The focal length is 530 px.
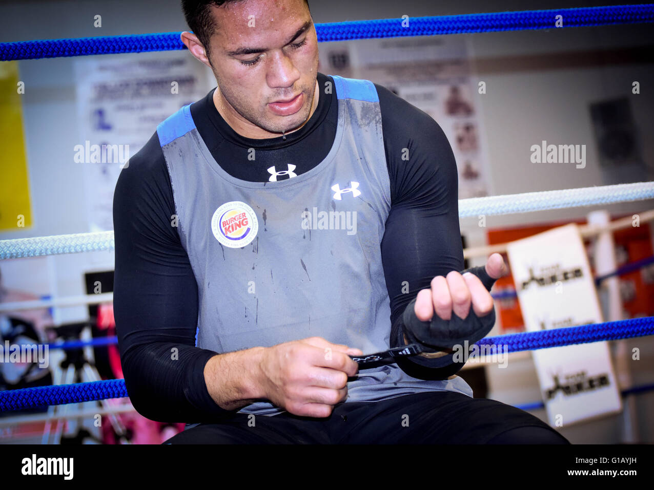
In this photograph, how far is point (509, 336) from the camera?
1.18m

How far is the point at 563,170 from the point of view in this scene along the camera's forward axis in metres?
3.10

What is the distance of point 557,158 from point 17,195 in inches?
122

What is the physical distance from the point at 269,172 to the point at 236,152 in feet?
0.26

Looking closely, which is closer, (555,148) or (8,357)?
(8,357)

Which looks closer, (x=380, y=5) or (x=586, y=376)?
(x=586, y=376)

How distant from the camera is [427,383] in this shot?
0.96 meters

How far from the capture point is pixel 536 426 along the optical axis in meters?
0.78

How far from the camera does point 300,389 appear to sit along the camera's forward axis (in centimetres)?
81

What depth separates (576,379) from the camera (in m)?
2.39

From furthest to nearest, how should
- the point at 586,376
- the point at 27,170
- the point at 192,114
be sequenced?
the point at 27,170, the point at 586,376, the point at 192,114

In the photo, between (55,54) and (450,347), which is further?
(55,54)

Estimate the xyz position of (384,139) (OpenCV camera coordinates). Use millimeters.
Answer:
(112, -206, 1036)

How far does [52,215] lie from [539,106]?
286cm

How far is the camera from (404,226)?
1.00 metres

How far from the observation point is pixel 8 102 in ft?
9.77

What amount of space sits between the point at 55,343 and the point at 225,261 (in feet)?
7.45

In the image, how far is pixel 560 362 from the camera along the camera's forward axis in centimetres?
239

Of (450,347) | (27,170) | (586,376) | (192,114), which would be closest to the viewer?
(450,347)

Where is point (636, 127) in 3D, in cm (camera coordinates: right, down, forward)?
(183, -69, 314)

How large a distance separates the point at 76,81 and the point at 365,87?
97.6 inches

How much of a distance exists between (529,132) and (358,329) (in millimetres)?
2584

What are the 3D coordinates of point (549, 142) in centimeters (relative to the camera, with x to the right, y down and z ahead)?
(132, -61, 315)
